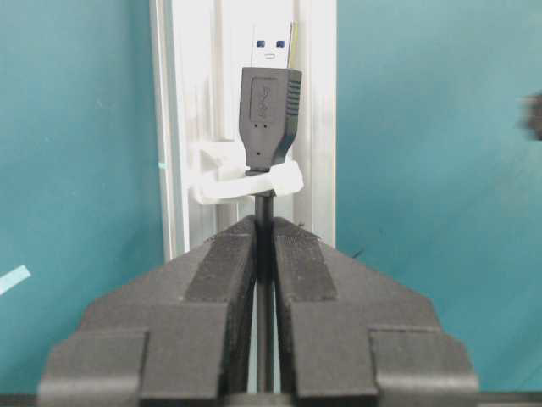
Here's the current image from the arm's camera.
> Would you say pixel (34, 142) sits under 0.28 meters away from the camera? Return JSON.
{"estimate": true}
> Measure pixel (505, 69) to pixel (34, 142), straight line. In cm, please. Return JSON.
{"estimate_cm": 21.8}
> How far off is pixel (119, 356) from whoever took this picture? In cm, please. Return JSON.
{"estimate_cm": 7.1}
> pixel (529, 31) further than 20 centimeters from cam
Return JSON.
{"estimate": true}
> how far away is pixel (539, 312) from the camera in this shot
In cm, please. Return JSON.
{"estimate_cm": 31.1}
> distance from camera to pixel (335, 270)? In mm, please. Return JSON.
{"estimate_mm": 104}
